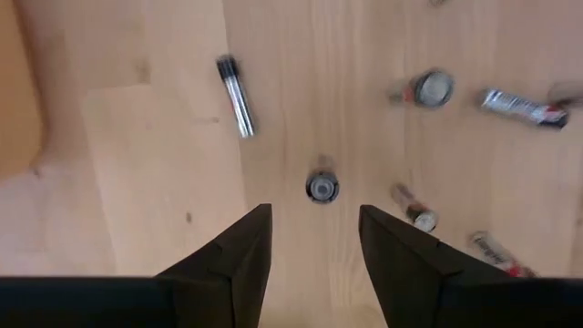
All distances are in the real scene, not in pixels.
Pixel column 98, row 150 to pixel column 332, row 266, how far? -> Close to 6.2 inches.
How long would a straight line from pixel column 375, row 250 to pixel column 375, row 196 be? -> Approximately 3.2 inches.
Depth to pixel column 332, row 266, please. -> That's 7.1 inches.
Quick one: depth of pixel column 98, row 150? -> That's 7.0 inches.
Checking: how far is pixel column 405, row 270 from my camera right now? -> Somewhere near 2.9 inches.
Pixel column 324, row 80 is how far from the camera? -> 6.3 inches.
